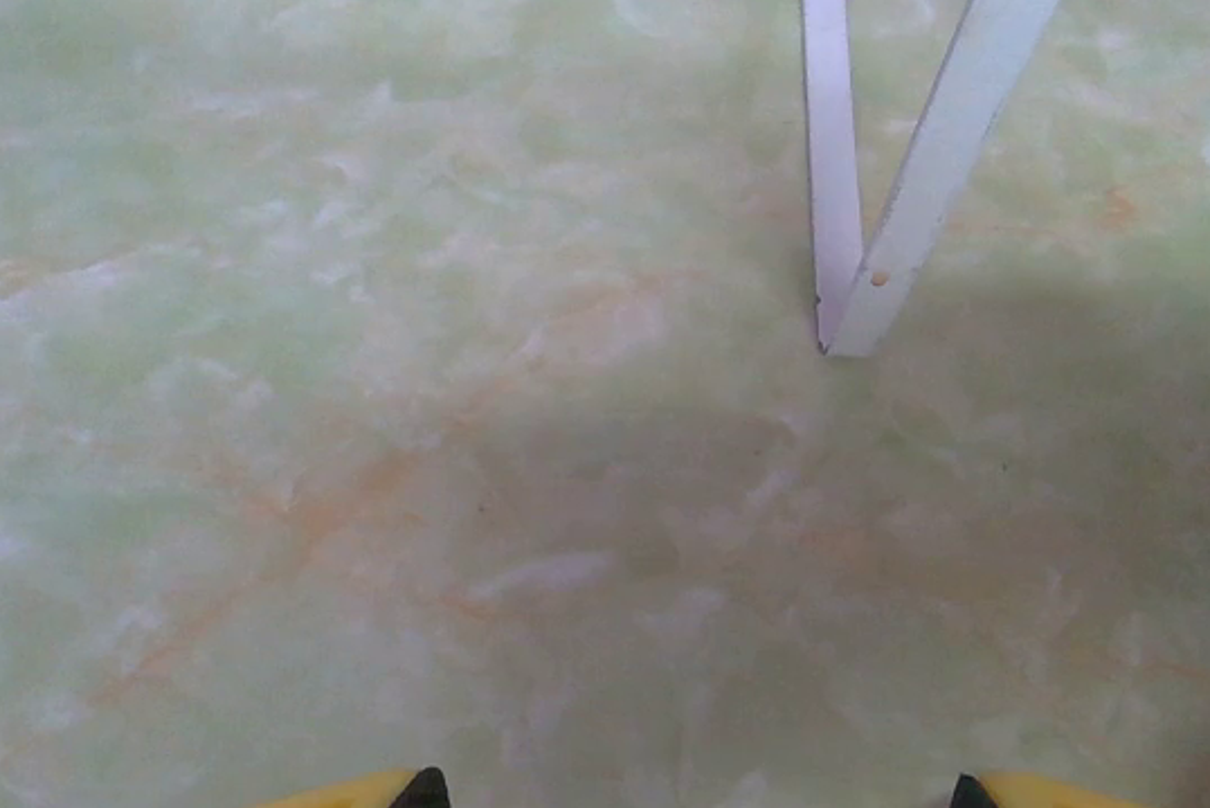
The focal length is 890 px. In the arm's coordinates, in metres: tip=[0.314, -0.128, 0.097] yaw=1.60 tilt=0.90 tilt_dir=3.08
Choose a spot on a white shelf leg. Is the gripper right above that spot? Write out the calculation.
White shelf leg: pixel (840, 147)
Where the gripper would land: (654, 794)
Gap right in the image ≈ 0.042 m
Gap up in the image ≈ 0.158 m
Image right, in the arm's axes = (cos(yaw), sin(yaw)) = (cos(1.60), sin(1.60)) = (-0.029, 1.000)
Image up, in the arm's axes = (-sin(yaw), cos(yaw)) = (-1.000, -0.029)
Move = gap right × image right + gap up × image up = 0.042 × (-0.029, 1.000) + 0.158 × (-1.000, -0.029) = (-0.159, 0.037) m
New position = tip + move = (0.314, -0.128) + (-0.159, 0.037) = (0.155, -0.091) m
Length of the move = √((-0.159)² + 0.037²) = 0.163 m
Lined up (within 0.02 m)? 0.163 ≥ 0.02, so no
